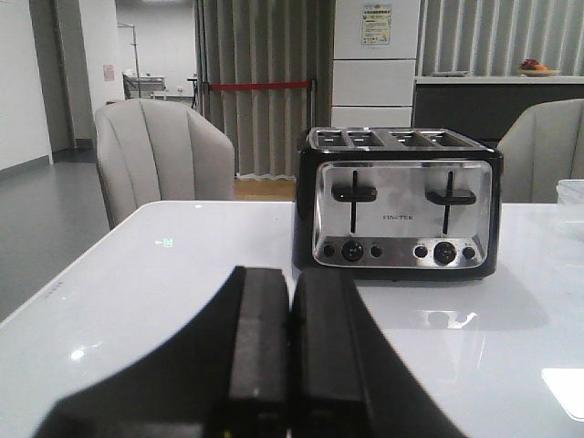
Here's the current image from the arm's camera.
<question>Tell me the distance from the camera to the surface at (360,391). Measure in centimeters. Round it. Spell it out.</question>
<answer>seven centimetres</answer>
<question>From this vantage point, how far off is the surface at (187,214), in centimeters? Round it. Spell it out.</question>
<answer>eighty-seven centimetres</answer>
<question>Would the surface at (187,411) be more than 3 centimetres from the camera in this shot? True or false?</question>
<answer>true</answer>
